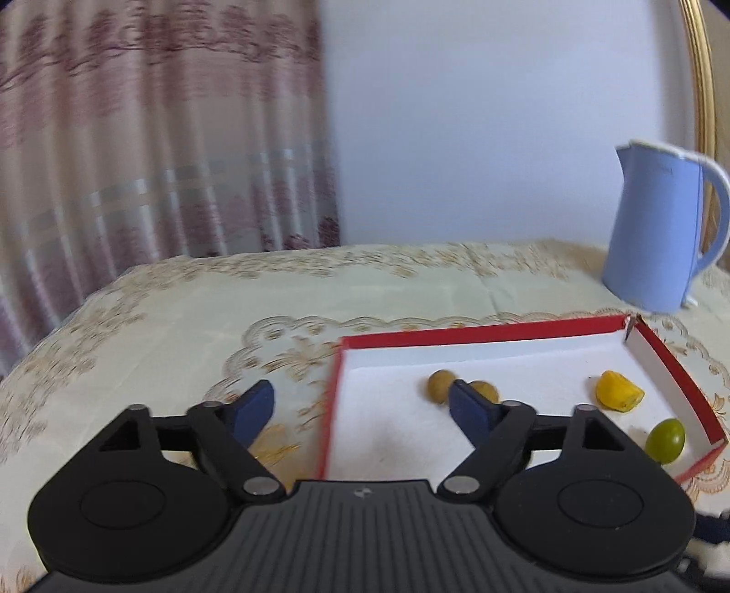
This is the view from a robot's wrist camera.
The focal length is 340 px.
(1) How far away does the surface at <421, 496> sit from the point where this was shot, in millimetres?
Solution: 58
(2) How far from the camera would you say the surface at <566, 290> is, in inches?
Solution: 16.5
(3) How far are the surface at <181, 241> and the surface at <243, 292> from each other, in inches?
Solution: 21.5
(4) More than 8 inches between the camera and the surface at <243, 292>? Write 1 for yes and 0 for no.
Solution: 1
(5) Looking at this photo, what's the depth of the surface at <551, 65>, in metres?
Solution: 0.739
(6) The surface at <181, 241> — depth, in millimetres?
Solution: 863
